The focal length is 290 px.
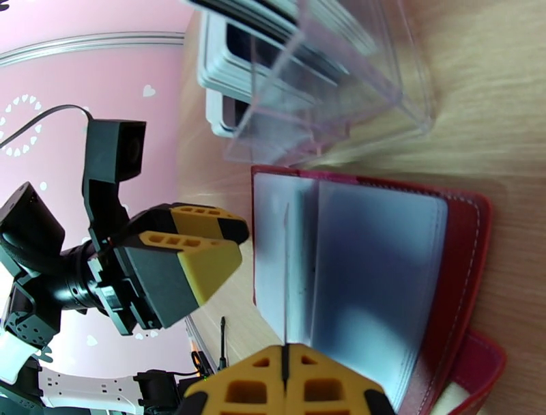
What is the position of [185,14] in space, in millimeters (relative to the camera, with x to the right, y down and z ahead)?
(-233, -478, 523)

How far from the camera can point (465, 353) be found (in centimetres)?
7.0

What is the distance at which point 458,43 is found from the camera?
0.211 feet

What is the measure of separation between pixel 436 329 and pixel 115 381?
496 millimetres

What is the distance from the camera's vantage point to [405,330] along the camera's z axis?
85mm

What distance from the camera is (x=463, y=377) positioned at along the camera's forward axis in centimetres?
6.9

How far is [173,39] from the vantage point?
607 millimetres

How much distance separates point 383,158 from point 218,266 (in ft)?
0.362

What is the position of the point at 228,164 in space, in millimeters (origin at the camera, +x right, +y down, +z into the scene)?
(-51, -47, 267)

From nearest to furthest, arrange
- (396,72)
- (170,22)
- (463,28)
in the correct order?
(463,28)
(396,72)
(170,22)

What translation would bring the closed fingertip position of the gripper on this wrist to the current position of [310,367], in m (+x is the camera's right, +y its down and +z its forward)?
(0.006, -0.005, -0.017)

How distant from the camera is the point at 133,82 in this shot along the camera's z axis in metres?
0.601

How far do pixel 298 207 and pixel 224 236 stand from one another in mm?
94

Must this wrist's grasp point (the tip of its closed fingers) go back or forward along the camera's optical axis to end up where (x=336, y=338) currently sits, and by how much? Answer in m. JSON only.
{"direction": "forward", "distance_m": 0.026}

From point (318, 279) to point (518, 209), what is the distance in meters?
0.091

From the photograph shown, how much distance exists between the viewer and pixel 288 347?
8.5cm

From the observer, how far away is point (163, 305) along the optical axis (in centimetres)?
15.9

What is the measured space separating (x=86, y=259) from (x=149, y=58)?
2.128 ft

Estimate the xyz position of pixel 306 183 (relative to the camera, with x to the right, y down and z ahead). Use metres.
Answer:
(0.011, -0.014, 0.133)

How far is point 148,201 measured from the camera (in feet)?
2.155

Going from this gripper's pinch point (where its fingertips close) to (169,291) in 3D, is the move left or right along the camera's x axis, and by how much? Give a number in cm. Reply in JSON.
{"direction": "left", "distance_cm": 6.9}

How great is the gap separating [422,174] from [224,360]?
34.0 cm

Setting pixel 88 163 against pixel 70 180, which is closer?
pixel 88 163

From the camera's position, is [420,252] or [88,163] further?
[88,163]

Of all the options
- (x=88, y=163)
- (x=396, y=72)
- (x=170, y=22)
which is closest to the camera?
(x=396, y=72)

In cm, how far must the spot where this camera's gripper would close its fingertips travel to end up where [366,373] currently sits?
3.7

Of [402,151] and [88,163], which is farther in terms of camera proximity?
[88,163]
